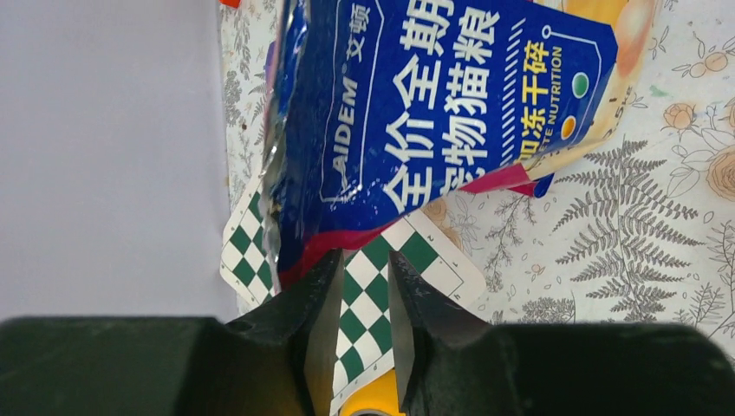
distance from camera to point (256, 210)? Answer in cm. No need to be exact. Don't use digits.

Fifty-six centimetres

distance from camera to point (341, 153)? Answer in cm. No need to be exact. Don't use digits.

Fourteen centimetres

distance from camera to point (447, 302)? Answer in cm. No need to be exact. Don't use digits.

Nine centimetres

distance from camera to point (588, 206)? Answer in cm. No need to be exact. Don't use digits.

Thirty-one centimetres

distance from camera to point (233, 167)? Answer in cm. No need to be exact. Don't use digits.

Fifty-eight centimetres

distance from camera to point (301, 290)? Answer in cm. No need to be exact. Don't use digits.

Ten centimetres

